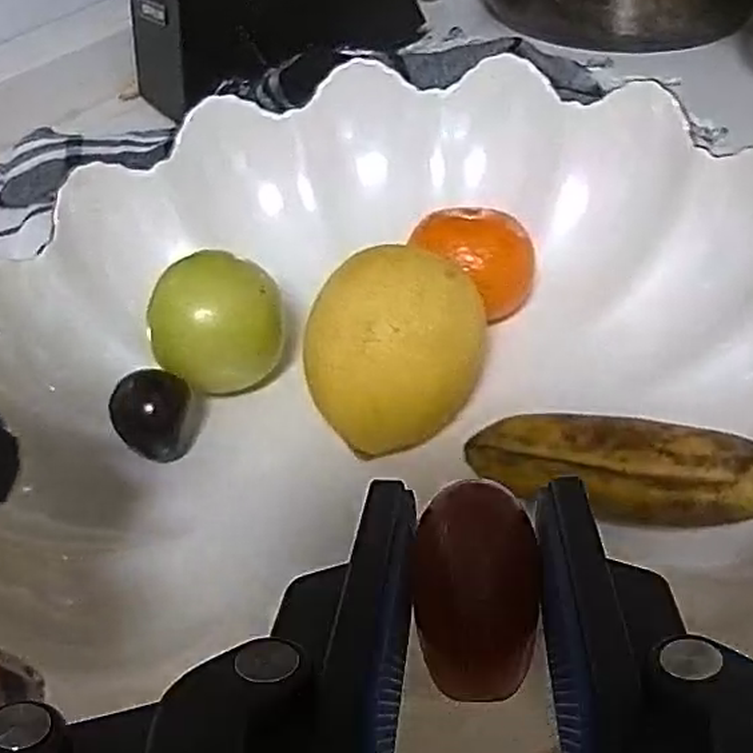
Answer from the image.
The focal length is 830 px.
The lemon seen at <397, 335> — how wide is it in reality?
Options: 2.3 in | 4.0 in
2.3 in
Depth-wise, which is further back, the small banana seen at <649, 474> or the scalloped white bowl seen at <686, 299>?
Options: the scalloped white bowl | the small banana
the scalloped white bowl
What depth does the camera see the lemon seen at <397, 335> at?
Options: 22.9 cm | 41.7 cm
22.9 cm
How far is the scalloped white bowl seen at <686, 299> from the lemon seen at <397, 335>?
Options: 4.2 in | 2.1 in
4.2 in
